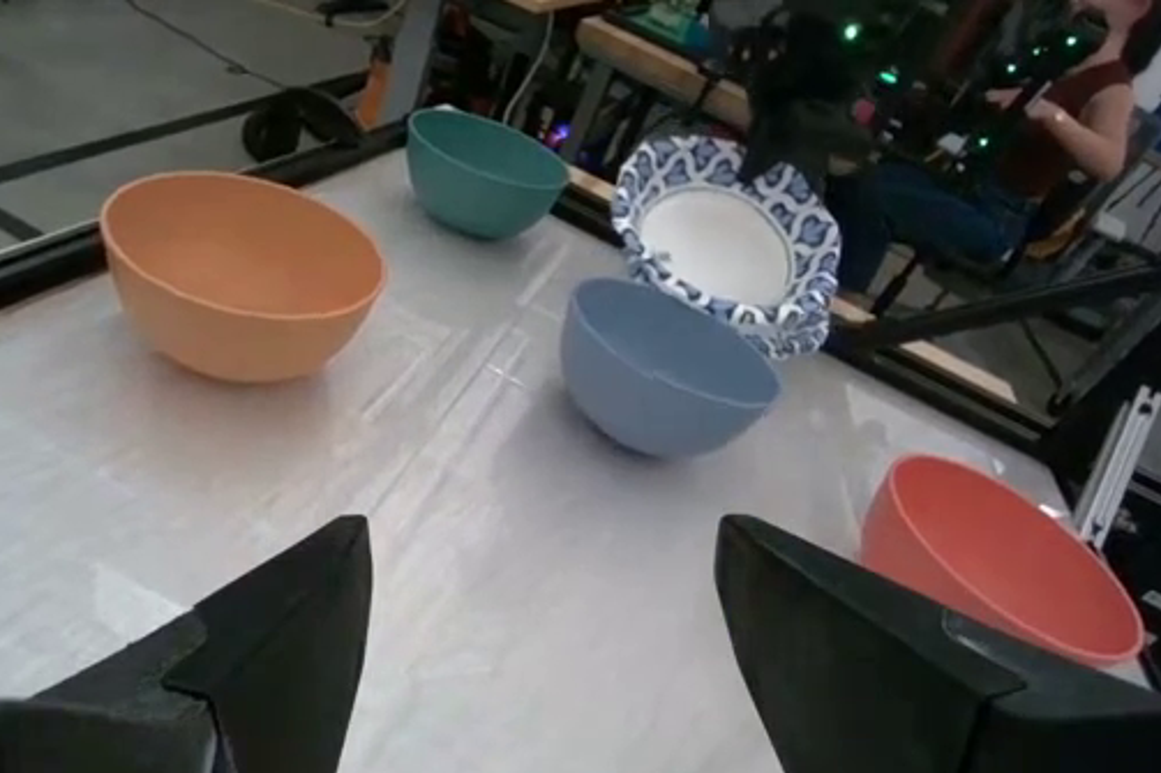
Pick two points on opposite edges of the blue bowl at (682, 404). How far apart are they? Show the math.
Physical size ≈ 12.4 cm
Opposite edges: (563, 328), (752, 425)
Size in pixels = √((752 − 563)² + (425 − 328)²) = 212 px
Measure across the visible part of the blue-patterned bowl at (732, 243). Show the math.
Physical size ≈ 19.3 cm
Opposite edges: (621, 170), (833, 292)
Size in pixels = √((833 − 621)² + (292 − 170)²) = 245 px
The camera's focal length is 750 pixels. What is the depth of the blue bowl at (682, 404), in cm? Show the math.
Depth = focal length × physical size ÷ size in pixels = 750 × 12.4 ÷ 212 = 43.9 cm
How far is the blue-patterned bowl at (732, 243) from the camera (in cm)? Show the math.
Depth = focal length × physical size ÷ size in pixels = 750 × 19.3 ÷ 245 = 59.1 cm
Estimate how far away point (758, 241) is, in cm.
60.9
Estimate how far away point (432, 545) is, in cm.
37.6
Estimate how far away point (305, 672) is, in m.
0.078
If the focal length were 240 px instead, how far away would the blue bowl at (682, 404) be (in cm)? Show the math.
Depth = focal length × physical size ÷ size in pixels = 240 × 12.4 ÷ 212 = 14.0 cm
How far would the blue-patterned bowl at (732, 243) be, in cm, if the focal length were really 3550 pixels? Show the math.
Depth = focal length × physical size ÷ size in pixels = 3550 × 19.3 ÷ 245 = 279.7 cm
